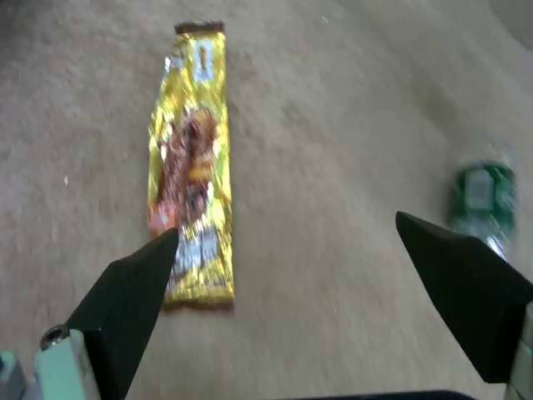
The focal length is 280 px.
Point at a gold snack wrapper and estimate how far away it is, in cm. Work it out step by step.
Location: (189, 190)
Edges: (149, 166), (229, 163)
Size in the image = sqrt((229 - 149)^2 + (166 - 163)^2) = 80 px
True size ≈ 7.0 cm
Depth = focal length * true size / size in the image = 280 * 7.0 / 80 = 24.5 cm
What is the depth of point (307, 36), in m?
0.343
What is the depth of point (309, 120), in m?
0.315
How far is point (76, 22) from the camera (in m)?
0.254
